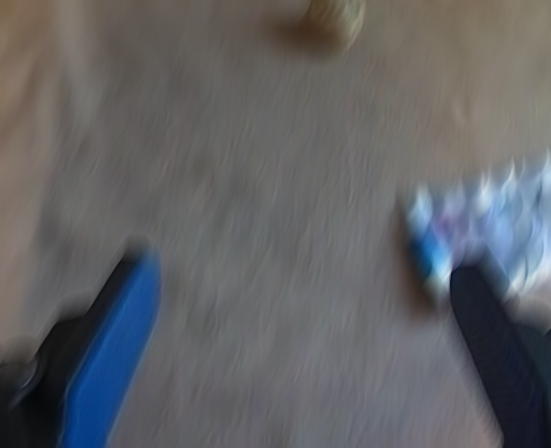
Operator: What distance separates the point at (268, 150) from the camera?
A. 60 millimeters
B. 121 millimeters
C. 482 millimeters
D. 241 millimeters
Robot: D
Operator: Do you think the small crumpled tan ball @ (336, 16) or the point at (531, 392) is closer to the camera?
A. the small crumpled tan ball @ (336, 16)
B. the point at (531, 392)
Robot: B
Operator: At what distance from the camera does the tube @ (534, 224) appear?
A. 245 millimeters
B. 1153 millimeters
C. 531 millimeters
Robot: A
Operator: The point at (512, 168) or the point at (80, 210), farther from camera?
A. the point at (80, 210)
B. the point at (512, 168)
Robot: B
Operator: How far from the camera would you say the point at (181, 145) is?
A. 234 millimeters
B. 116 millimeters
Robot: A
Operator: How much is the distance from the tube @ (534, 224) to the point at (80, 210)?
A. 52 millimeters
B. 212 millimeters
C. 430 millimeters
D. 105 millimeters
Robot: B
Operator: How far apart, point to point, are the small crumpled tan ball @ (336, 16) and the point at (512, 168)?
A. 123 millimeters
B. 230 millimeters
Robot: A
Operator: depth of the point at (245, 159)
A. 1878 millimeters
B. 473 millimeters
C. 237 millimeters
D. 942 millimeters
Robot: C
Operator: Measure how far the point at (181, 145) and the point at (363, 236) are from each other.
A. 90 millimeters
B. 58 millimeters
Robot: A
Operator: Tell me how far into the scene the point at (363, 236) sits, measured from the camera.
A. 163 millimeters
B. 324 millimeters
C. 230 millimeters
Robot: C
